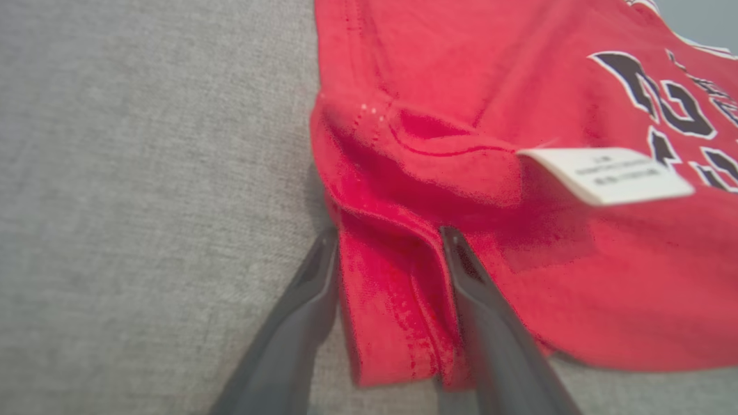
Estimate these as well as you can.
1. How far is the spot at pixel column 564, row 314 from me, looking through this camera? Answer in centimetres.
10.0 centimetres
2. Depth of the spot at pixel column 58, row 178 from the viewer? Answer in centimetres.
8.7 centimetres
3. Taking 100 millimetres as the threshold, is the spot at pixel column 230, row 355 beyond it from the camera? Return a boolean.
False
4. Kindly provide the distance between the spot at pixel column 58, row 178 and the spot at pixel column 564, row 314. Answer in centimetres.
14.4 centimetres
